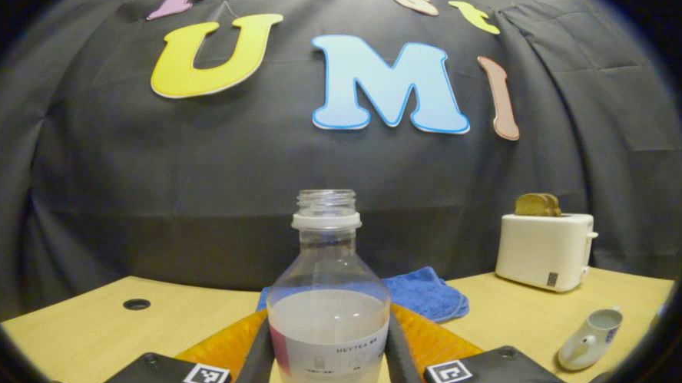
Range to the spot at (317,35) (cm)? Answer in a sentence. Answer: The depth of the spot at (317,35) is 50.4 cm.
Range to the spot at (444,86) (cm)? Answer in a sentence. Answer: The depth of the spot at (444,86) is 55.0 cm.
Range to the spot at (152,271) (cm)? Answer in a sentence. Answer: The depth of the spot at (152,271) is 41.1 cm.
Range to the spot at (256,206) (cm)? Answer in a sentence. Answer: The depth of the spot at (256,206) is 45.7 cm.
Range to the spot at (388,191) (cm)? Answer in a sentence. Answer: The depth of the spot at (388,191) is 50.3 cm.
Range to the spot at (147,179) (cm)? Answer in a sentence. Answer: The depth of the spot at (147,179) is 41.6 cm.
